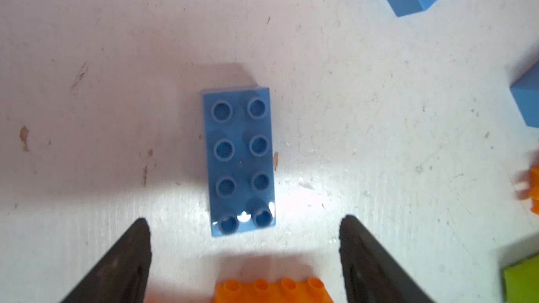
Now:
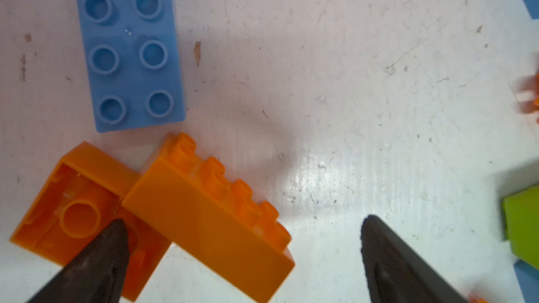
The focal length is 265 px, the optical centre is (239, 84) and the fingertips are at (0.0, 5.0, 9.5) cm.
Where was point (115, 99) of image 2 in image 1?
[232, 216]
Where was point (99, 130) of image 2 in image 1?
[214, 235]
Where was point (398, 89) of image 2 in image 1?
[424, 183]
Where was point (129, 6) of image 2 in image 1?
[246, 148]
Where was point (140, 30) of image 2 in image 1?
[253, 164]
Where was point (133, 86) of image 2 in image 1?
[244, 205]
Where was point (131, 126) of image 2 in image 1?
[240, 232]
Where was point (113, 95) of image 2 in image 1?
[231, 213]
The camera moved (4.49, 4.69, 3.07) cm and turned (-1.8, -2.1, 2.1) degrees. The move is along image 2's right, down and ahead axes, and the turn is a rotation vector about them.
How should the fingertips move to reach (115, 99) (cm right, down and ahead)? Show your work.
In image 1: (232, 216)
Lens distortion: small
Without the rotation = (232, 216) rotated by (1.8, 2.1, -2.1) degrees = (246, 206)
Shift in x = 246 - 115 = 131 px
Pixels from centre = 246 - 239 = 7 px
Depth = (focal length * move right - pixels from centre * move ahead) / shift = (265 * 4.49 - 7 * 3.07) / 131 = (1189.85 - 21.49) / 131 = 1168.36 / 131 = 8.9 cm
Right of the camera = (x - centre x) * depth / focal length = (115 - 239) * 8.9 / 265 = -4.2 cm
Down from the camera = (y - centre y) * depth / focal length = (99 - 84) * 8.9 / 265 = 0.5 cm
Offset = (right, down, depth) - fingertips = (-4.2, 0.5, 8.9) - (0.0, 5.0, 9.5) = (-4.2, -4.5, -0.6) cm
Would the fingertips close on that exact spot? no
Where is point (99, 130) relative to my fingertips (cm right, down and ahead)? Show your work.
In image 1: (214, 235)
Lens distortion: small
Without the rotation = (214, 235) rotated by (1.8, 2.1, -2.1) degrees = (229, 224)
Shift in x = 229 - 99 = 130 px
Pixels from centre = 229 - 239 = -10 px
Depth = (focal length * move right - pixels from centre * move ahead) / shift = (265 * 4.49 - (-10) * 3.07) / 130 = (1189.85 - (-30.7)) / 130 = 1220.55 / 130 = 9.4 cm
Right of the camera = (x - centre x) * depth / focal length = (99 - 239) * 9.4 / 265 = -5.0 cm
Down from the camera = (y - centre y) * depth / focal length = (130 - 84) * 9.4 / 265 = 1.6 cm
Offset = (right, down, depth) - fingertips = (-5.0, 1.6, 9.4) - (0.0, 5.0, 9.5) = (-5.0, -3.4, -0.1) cm
Would the fingertips close on that exact spot? no
